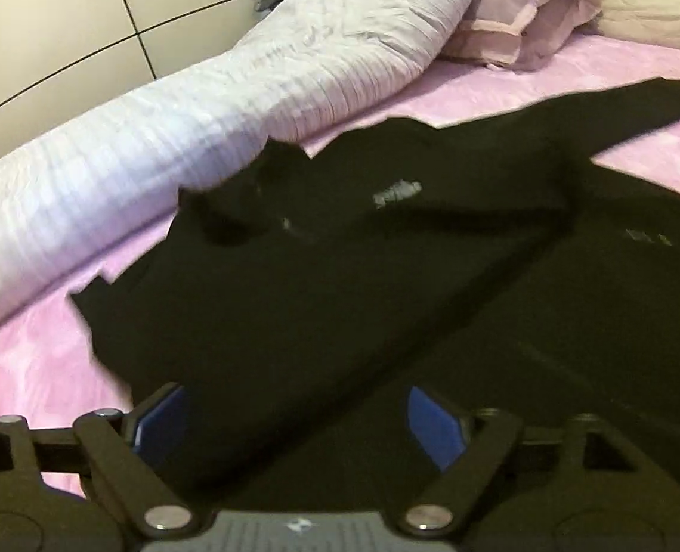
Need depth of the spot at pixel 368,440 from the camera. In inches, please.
About 9.8 in from the camera.
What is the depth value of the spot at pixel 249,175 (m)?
Roughly 0.507 m from the viewpoint.
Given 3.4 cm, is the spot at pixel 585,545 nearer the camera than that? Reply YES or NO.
NO
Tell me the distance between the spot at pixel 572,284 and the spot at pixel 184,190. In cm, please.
Roughly 41.4 cm.
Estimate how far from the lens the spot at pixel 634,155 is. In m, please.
The spot at pixel 634,155 sits about 0.442 m away.
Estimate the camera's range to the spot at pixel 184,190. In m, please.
0.491 m from the camera.
